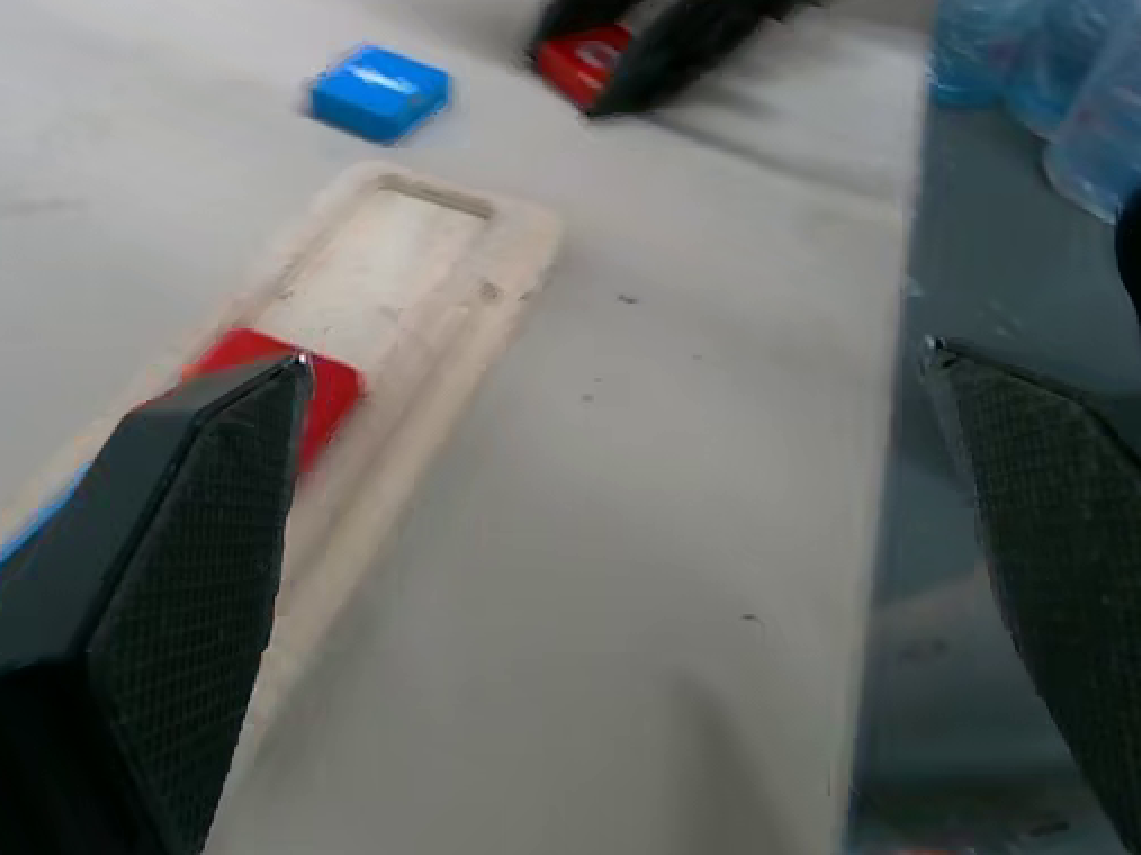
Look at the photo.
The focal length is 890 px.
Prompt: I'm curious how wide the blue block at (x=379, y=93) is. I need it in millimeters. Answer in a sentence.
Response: The breadth of the blue block at (x=379, y=93) is about 32 mm.

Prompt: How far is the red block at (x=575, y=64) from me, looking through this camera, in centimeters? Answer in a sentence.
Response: The estimated depth of the red block at (x=575, y=64) from the camera is 26.8 cm.

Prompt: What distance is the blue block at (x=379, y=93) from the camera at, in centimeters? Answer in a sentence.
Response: The depth of the blue block at (x=379, y=93) is 24.4 cm.

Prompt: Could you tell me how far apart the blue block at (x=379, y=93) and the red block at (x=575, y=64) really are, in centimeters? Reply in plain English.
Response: Straight-line distance, the blue block at (x=379, y=93) to the red block at (x=575, y=64): 6.2 cm.

